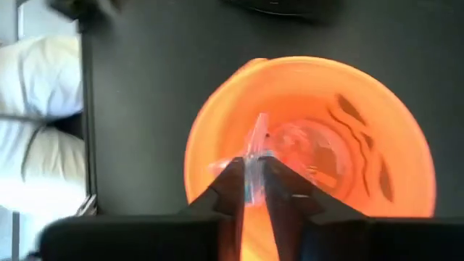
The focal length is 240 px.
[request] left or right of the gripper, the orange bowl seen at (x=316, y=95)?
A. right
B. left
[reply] A
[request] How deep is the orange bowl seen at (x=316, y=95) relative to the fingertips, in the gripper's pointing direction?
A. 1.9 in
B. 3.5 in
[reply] B
